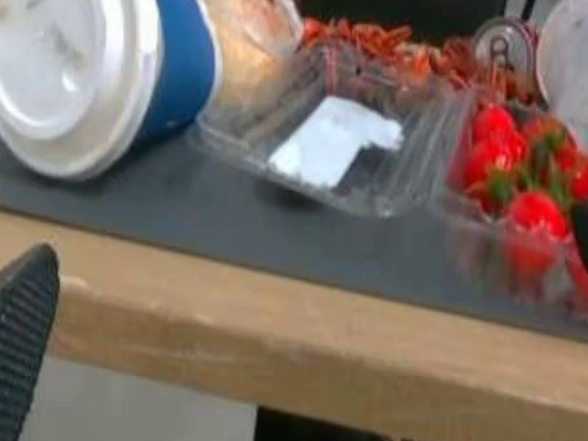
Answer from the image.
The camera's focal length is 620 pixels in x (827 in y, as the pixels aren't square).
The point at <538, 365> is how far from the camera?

21.2 cm

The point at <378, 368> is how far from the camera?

19.8 cm

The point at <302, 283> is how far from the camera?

22.6 cm

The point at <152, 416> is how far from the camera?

97.5 cm

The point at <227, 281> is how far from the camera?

21.7 cm

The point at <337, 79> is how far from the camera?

41.2 cm

